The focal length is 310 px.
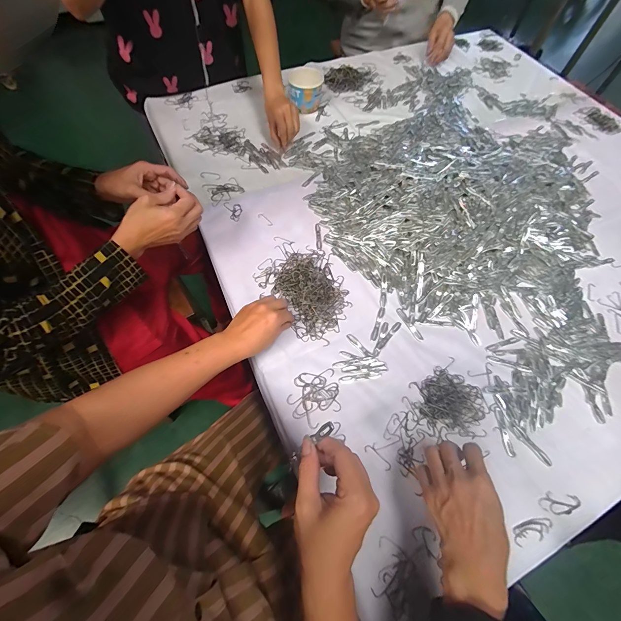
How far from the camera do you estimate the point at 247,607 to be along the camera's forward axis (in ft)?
1.12

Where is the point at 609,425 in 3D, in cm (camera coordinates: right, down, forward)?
(46.3, 17.7, 47.6)

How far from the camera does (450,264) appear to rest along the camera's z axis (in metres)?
0.58

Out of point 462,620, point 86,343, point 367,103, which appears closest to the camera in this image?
point 462,620

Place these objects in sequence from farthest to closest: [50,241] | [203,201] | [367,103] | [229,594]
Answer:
[367,103]
[203,201]
[50,241]
[229,594]

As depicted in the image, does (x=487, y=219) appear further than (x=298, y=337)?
Yes

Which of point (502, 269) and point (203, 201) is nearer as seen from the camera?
point (502, 269)

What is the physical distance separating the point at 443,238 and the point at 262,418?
1.628 feet

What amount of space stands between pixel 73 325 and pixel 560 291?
0.83 metres

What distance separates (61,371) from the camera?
0.53 m

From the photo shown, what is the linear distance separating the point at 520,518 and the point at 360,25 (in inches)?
56.46

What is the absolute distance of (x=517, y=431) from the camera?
465 mm

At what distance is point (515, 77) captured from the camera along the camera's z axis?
3.153 feet

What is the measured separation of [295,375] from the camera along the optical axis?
49.5cm

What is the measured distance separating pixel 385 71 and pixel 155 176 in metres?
0.83

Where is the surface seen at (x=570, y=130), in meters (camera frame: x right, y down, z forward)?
(0.709, -0.490, 0.838)

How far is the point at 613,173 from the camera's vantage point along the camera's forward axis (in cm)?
76.3

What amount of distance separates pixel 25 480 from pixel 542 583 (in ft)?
5.68

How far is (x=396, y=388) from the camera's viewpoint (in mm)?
494

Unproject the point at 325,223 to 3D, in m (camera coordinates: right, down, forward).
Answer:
(0.032, -0.183, 0.644)

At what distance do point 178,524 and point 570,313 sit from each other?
0.72 metres

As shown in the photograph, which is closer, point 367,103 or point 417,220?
point 417,220

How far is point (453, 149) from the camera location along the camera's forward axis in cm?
72.2
